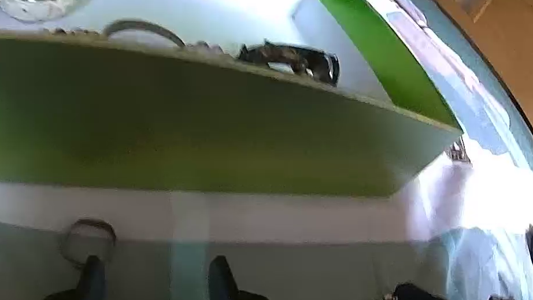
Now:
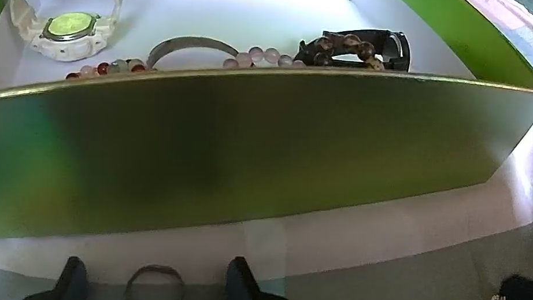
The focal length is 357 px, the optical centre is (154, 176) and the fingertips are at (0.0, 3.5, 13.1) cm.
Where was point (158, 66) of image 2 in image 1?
[109, 42]
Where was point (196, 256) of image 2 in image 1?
[126, 215]
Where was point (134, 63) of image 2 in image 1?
[93, 34]
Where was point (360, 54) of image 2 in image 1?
[294, 66]
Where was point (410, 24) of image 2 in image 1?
[344, 50]
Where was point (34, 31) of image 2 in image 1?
out of view
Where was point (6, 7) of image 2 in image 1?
out of view
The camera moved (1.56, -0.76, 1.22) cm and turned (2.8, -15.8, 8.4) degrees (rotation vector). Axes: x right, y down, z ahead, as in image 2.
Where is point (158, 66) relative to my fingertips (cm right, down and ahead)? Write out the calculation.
Same point in image 1: (109, 42)
Lens distortion: too large to triangulate
Depth ≈ 19.0 cm
Right of the camera = (x - centre x) * depth / focal length = (158 - 154) * 19.0 / 357 = 0.2 cm
Down from the camera = (y - centre y) * depth / focal length = (66 - 176) * 19.0 / 357 = -5.9 cm
Offset = (right, down, depth) - fingertips = (0.2, -5.9, 19.0) - (0.0, 3.5, 13.1) = (0.2, -9.4, 5.9) cm
Is that point where the fingertips would close? no
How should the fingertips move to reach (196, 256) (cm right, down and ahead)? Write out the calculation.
Same point in image 1: (126, 215)
Lens distortion: small
With the camera's turn undone = (126, 215) rotated by (-2.8, 15.8, -8.4) degrees = (233, 230)
Shift in x = 233 - 196 = 37 px
Pixels from centre = 233 - 154 = 79 px
Depth = (focal length * move right - pixels from centre * move ahead) / shift = (357 * 1.56 - 79 * 1.22) / 37 = (556.92 - 96.38) / 37 = 460.54 / 37 = 12.4 cm
Right of the camera = (x - centre x) * depth / focal length = (196 - 154) * 12.4 / 357 = 1.5 cm
Down from the camera = (y - centre y) * depth / focal length = (256 - 176) * 12.4 / 357 = 2.8 cm
Offset = (right, down, depth) - fingertips = (1.5, 2.8, 12.4) - (0.0, 3.5, 13.1) = (1.5, -0.7, -0.7) cm
Is that point where the fingertips would close? yes
